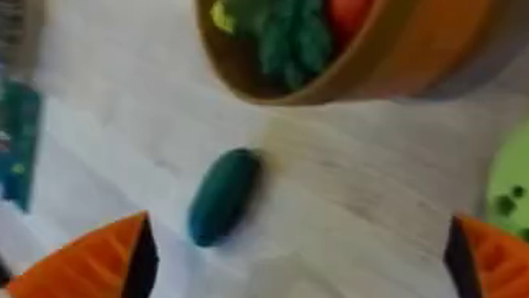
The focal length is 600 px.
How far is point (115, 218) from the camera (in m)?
0.631
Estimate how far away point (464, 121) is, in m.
0.318
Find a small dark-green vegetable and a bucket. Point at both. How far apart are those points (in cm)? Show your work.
Small dark-green vegetable: pixel (223, 194), depth ~ 42.8 cm
Bucket: pixel (449, 20), depth ~ 25.9 cm
Offset in the image plane ~ 13.7 cm
Depth offset = 42.8 - 25.9 = 16.9 cm
Total distance = sqrt(offset in the image plane**2 + depth offset**2) = sqrt(13.7**2 + 16.9**2) = 21.8 cm
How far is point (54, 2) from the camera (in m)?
0.771
